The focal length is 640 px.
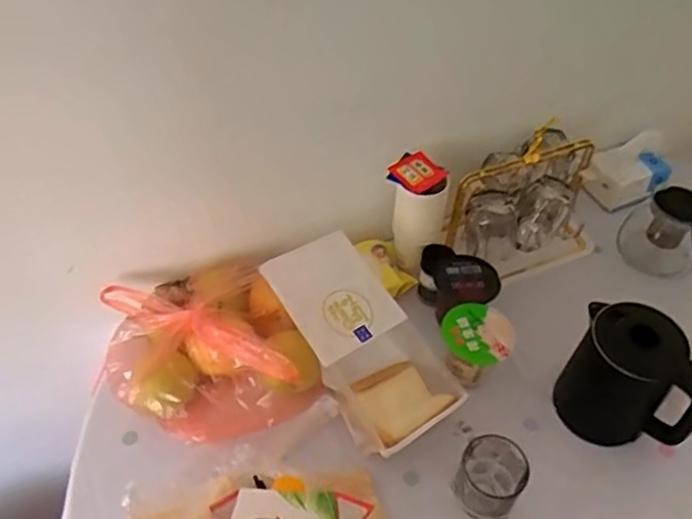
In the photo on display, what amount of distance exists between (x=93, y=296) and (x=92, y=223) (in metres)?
0.128

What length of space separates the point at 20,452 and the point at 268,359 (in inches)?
18.05

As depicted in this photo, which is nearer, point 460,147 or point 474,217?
point 474,217

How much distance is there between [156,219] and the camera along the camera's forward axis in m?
0.836

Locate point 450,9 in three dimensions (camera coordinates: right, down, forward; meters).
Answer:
(0.131, -0.315, 0.809)

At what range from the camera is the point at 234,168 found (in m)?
0.815

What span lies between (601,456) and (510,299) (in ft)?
0.834

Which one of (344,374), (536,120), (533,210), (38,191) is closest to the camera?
(38,191)

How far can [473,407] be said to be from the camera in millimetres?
846

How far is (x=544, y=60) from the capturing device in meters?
0.989

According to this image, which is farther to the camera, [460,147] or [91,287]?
[460,147]

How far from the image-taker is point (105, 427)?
2.639 ft

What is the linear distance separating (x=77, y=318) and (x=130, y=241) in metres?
0.148

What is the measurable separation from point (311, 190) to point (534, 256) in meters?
0.384

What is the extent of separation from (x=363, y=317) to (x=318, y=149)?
234mm

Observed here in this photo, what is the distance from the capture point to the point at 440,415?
0.774 m

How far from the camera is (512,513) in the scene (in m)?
0.745

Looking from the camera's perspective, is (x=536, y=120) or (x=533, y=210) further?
(x=536, y=120)

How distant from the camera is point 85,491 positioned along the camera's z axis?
780mm

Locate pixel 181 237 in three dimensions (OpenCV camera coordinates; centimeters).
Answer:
(-22.3, -3.0, 87.2)

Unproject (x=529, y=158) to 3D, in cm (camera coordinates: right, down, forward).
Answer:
(26.3, -14.4, 91.9)

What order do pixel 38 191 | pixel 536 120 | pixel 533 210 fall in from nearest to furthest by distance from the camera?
pixel 38 191
pixel 533 210
pixel 536 120

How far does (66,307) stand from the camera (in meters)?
0.879
